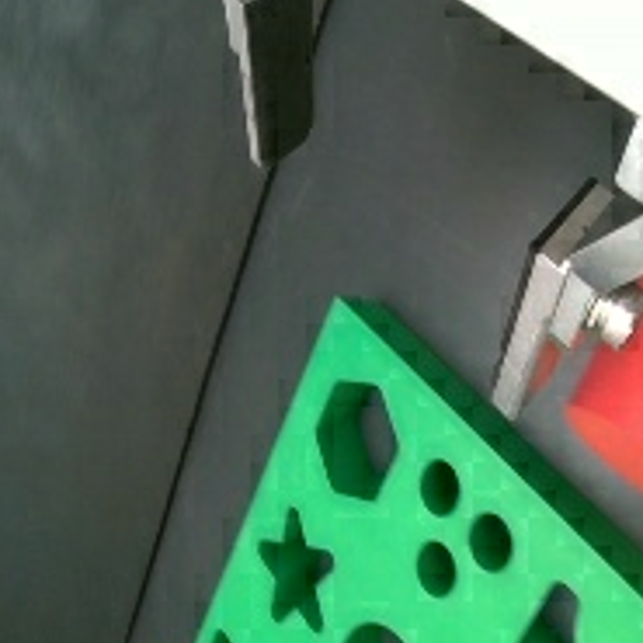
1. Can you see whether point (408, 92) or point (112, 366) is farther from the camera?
Point (112, 366), I'd say.
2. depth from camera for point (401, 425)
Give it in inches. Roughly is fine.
11 inches or so.
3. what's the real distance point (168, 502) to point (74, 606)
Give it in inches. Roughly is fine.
4 inches or so.
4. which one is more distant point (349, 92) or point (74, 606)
Point (74, 606) is further away.
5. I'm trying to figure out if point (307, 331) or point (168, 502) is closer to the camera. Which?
Point (307, 331), it seems.
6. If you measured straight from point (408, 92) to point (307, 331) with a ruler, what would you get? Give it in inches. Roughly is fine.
5 inches
